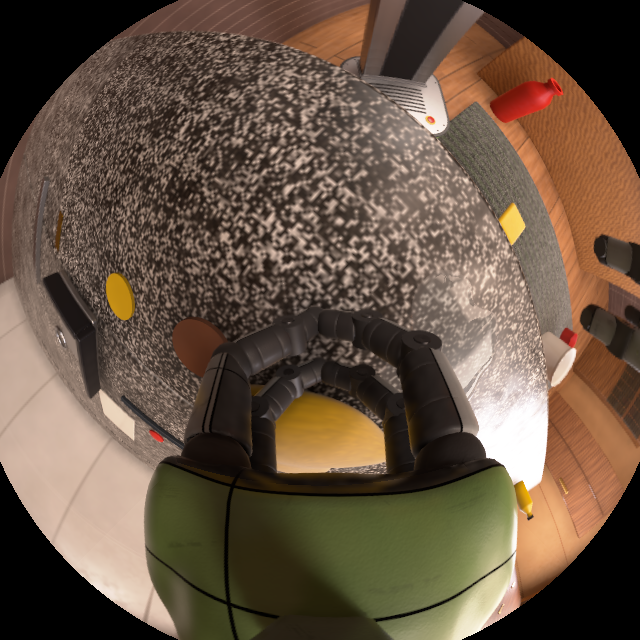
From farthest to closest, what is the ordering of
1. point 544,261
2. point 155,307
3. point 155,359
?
point 544,261 > point 155,359 > point 155,307

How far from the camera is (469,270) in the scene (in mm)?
122

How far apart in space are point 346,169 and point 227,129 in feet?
0.285

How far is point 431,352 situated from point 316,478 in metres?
0.057

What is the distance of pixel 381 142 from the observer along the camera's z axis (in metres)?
0.093

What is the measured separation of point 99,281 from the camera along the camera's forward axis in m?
0.138

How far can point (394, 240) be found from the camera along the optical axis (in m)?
0.119

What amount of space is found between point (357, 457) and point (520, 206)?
1592 millimetres

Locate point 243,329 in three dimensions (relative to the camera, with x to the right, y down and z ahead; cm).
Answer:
(-5.7, 0.7, 15.1)

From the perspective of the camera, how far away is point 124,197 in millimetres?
105

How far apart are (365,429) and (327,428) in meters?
0.038

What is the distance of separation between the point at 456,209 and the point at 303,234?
0.104m

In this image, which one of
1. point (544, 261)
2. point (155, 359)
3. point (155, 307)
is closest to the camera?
point (155, 307)

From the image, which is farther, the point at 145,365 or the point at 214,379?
the point at 145,365

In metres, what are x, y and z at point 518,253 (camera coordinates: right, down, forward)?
(1.275, -0.427, 0.877)

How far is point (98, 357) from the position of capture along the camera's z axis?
0.621 feet

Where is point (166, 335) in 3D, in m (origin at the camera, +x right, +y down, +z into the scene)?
(-0.142, 0.014, 0.159)

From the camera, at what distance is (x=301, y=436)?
0.428 feet

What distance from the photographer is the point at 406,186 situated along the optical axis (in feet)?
0.341

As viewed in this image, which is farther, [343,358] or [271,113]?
[343,358]

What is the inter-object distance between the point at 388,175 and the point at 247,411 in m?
0.139

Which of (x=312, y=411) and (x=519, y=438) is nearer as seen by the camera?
(x=312, y=411)

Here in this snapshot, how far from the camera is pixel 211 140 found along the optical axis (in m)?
0.093
